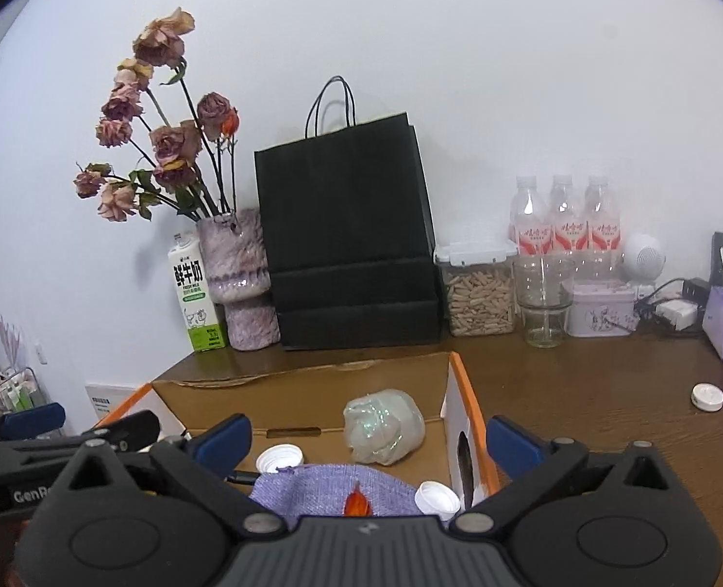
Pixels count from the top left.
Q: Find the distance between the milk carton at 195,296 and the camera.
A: 637 mm, roughly.
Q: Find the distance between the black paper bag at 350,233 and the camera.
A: 516 mm, roughly.
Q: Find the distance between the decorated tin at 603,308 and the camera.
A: 419 mm, roughly.
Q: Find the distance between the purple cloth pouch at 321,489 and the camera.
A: 192 mm, roughly.
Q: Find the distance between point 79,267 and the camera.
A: 870 mm, roughly.
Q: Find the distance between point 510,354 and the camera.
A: 433 mm, roughly.
